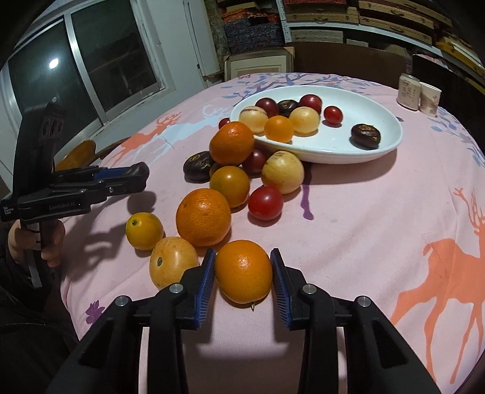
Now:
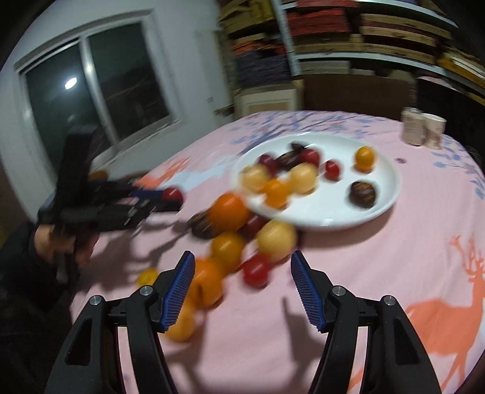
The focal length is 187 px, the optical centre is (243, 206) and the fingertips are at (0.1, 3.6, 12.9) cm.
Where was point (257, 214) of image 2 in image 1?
[261, 147]
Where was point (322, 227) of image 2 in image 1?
[331, 158]
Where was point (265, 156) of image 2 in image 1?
[266, 98]
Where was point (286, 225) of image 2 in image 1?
[295, 155]
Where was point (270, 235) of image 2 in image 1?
[281, 163]
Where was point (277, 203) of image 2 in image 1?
[281, 139]
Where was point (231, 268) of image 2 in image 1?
[236, 203]
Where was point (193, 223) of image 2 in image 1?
[190, 163]
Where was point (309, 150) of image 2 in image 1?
[309, 96]
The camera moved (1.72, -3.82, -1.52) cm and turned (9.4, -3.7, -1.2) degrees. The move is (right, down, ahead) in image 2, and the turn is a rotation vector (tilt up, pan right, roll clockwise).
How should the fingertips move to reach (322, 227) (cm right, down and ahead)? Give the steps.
In image 1: (331, 158)
Lens distortion: too large to triangulate
Depth by eye: about 16.5 cm
Right of the camera: about 7.4 cm
Down from the camera: about 1.9 cm
Offset = (right, down, depth) - fingertips = (7.4, 1.9, 16.5) - (0.1, 3.6, 12.9) = (7.3, -1.7, 3.6) cm
Would closing now pinch that exact spot? no
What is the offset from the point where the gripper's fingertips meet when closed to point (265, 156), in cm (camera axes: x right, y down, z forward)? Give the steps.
In image 1: (266, 98)
Lens distortion: too large to triangulate
Depth by eye: about 28.0 cm
Right of the camera: about 3.4 cm
Down from the camera: about -7.8 cm
Offset = (right, down, depth) - fingertips = (3.4, -7.8, 28.0) - (0.1, 3.6, 12.9) = (3.3, -11.4, 15.1) cm
Would closing now pinch that exact spot? no
